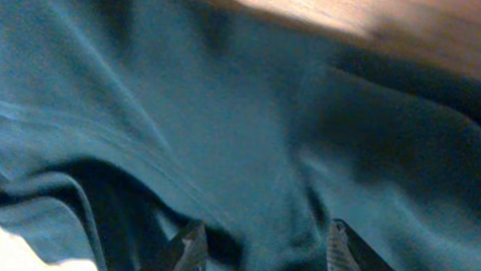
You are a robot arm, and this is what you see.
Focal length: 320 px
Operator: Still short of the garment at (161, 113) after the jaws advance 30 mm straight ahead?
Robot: Yes
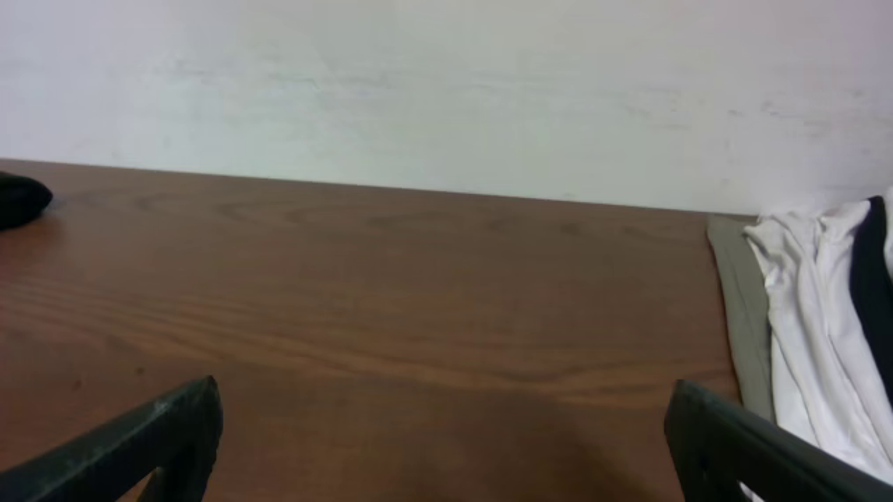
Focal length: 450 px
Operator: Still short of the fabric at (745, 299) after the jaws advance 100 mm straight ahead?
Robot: Yes
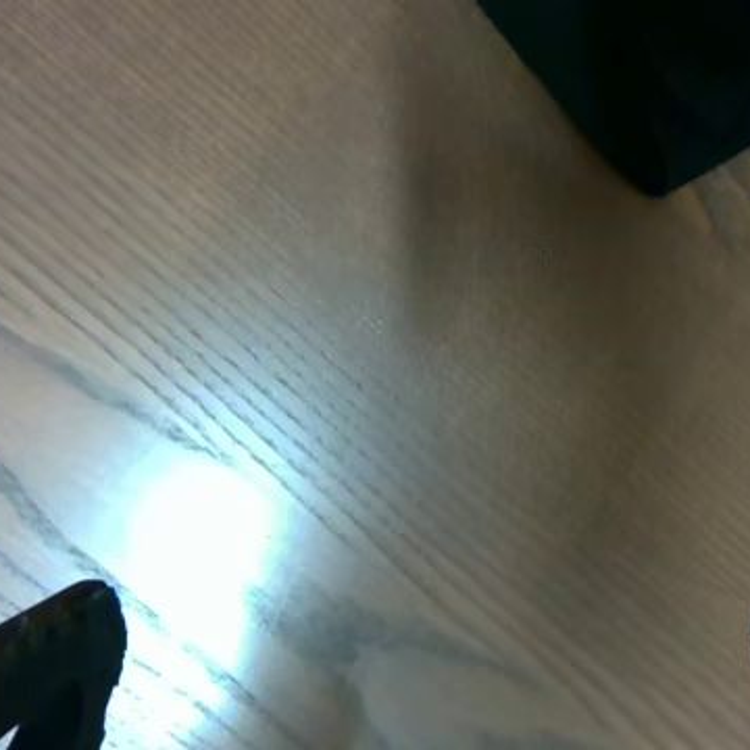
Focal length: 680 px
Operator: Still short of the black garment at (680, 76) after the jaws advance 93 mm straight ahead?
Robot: Yes
